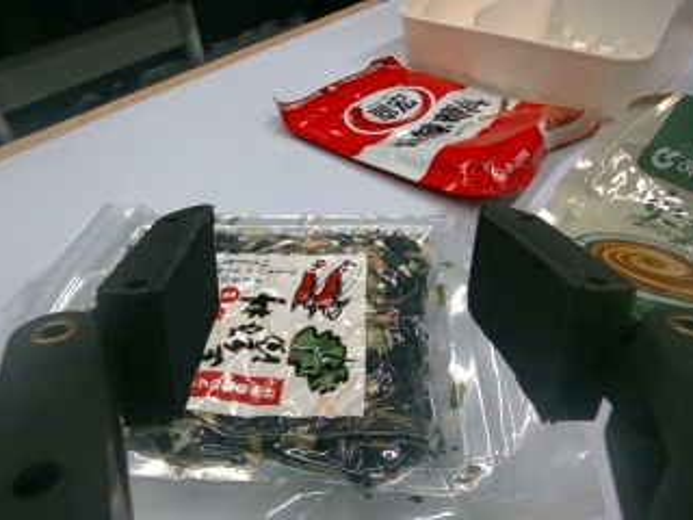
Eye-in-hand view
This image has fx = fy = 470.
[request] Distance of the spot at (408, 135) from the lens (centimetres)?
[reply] 36.5 centimetres.
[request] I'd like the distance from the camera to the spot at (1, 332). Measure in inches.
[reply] 9.1 inches.
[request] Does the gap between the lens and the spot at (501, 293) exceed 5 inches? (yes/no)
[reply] No.
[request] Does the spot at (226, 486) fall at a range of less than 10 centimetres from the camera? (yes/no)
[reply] No.
